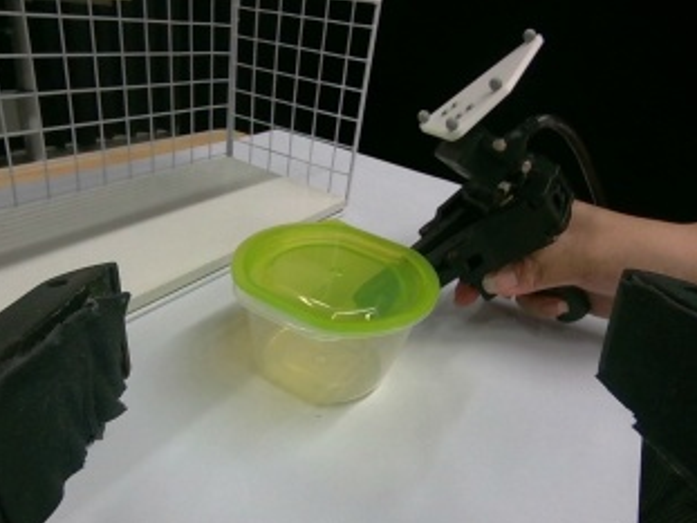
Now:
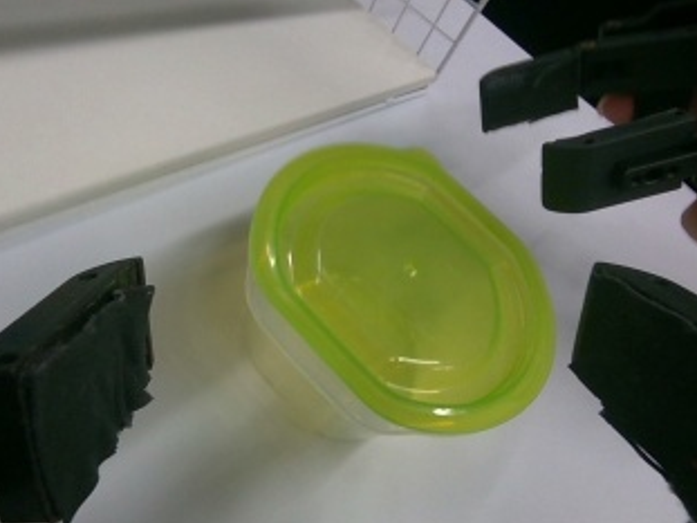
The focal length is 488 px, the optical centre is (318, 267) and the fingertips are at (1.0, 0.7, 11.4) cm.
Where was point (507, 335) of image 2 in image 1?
[406, 289]
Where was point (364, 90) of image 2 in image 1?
[292, 219]
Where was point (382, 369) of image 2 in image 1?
[324, 321]
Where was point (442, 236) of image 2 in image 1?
[351, 259]
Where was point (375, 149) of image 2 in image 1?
[299, 225]
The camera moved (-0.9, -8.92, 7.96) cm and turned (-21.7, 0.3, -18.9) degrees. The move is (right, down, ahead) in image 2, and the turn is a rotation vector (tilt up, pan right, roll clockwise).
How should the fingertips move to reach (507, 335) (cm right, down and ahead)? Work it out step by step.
Match in image 1: (406, 289)
Lens distortion: small
With the camera's turn undone = (406, 289) rotated by (21.7, -0.3, 18.9) degrees = (426, 131)
Shift in y = 131 − 335 = -204 px
Pixels from centre = 131 − 267 = -136 px
Depth = (focal length × move down − pixels from centre × move ahead) / shift = (488 × (-8.92) − (-136) × 7.96) / (-204) = (-4352.96 − (-1082.56)) / (-204) = -3270.4 / (-204) = 16.0 cm
Right of the camera = (x − centre x) × depth / focal length = (507 − 318) × 16.0 / 488 = 6.2 cm
Down from the camera = (y − centre y) × depth / focal length = (335 − 267) × 16.0 / 488 = 2.2 cm
Offset = (right, down, depth) − fingertips = (6.2, 2.2, 16.0) − (1.0, 0.7, 11.4) = (5.2, 1.5, 4.6) cm
Between the fingers? no
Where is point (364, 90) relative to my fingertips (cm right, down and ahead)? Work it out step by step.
Match in image 1: (292, 219)
Lens distortion: small
With the camera's turn undone = (292, 219) rotated by (21.7, -0.3, 18.9) degrees = (338, 11)
Shift in y = 11 − 90 = -79 px
Pixels from centre = 11 − 267 = -256 px
Depth = (focal length × move down − pixels from centre × move ahead) / shift = (488 × (-8.92) − (-256) × 7.96) / (-79) = (-4352.96 − (-2037.76)) / (-79) = -2315.2 / (-79) = 29.3 cm
Right of the camera = (x − centre x) × depth / focal length = (364 − 318) × 29.3 / 488 = 2.8 cm
Down from the camera = (y − centre y) × depth / focal length = (90 − 267) × 29.3 / 488 = -10.6 cm
Offset = (right, down, depth) − fingertips = (2.8, -10.6, 29.3) − (1.0, 0.7, 11.4) = (1.8, -11.3, 17.9) cm
Between the fingers? no
